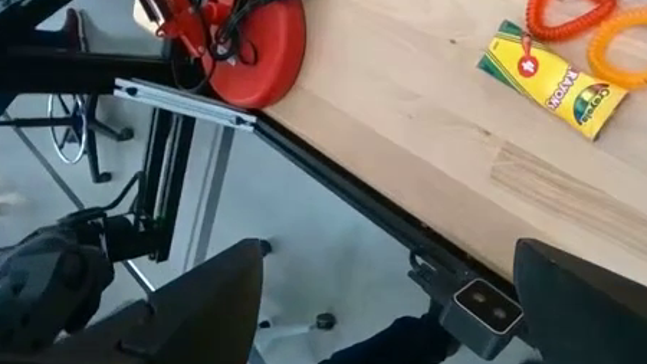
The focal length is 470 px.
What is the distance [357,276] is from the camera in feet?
5.120

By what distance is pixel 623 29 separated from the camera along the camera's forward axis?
282mm

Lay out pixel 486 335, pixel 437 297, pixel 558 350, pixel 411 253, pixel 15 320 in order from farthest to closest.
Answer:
pixel 411 253
pixel 437 297
pixel 486 335
pixel 15 320
pixel 558 350

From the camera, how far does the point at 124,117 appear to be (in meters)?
2.551

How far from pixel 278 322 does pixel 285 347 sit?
0.325 feet

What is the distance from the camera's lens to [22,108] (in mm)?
3321

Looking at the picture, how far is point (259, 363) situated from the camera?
1868 millimetres

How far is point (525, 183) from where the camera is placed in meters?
0.338

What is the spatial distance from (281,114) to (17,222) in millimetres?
4288

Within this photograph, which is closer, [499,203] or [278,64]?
[499,203]

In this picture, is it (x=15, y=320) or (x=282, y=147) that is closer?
(x=15, y=320)

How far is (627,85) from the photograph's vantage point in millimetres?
284

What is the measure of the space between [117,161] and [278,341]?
1.469m

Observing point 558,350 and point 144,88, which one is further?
point 144,88

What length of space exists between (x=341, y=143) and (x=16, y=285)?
0.278 meters

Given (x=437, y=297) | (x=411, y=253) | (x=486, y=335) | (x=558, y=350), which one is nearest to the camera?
(x=558, y=350)

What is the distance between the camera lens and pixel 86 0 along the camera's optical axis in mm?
2679

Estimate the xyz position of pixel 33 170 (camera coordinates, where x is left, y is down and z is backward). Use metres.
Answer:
(2.131, -0.085, -3.557)

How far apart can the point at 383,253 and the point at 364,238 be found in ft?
0.282

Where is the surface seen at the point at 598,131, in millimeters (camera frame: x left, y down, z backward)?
(-184, -34, -301)

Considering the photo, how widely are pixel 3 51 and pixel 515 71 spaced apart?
17.05 inches

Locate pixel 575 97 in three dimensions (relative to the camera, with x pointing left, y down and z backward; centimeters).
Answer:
(-16.1, -5.4, -28.9)

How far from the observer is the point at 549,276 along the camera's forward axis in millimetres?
89
